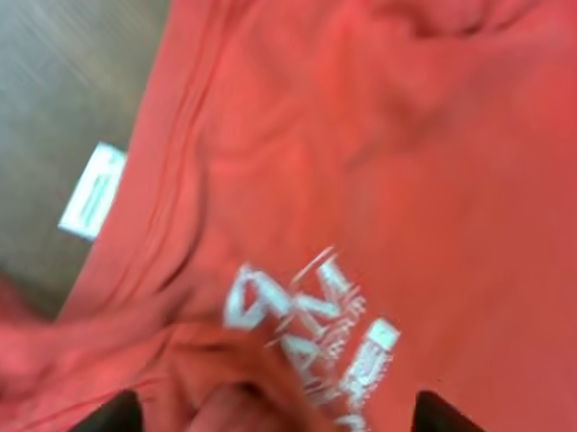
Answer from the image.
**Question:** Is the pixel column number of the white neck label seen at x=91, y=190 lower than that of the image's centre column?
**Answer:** yes

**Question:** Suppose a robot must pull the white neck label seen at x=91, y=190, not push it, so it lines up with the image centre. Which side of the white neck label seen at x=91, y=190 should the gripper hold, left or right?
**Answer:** right

